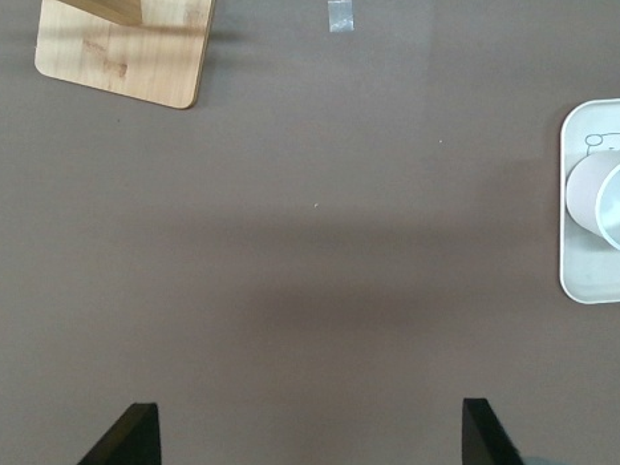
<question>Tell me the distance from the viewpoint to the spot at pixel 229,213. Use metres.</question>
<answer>0.558</answer>
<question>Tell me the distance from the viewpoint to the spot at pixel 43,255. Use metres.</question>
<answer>0.582</answer>
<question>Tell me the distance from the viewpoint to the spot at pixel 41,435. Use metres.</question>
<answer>0.632</answer>
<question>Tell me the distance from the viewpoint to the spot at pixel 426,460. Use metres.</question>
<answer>0.610</answer>
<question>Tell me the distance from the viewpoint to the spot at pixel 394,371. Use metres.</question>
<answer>0.587</answer>
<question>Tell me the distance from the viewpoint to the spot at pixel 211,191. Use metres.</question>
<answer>0.554</answer>
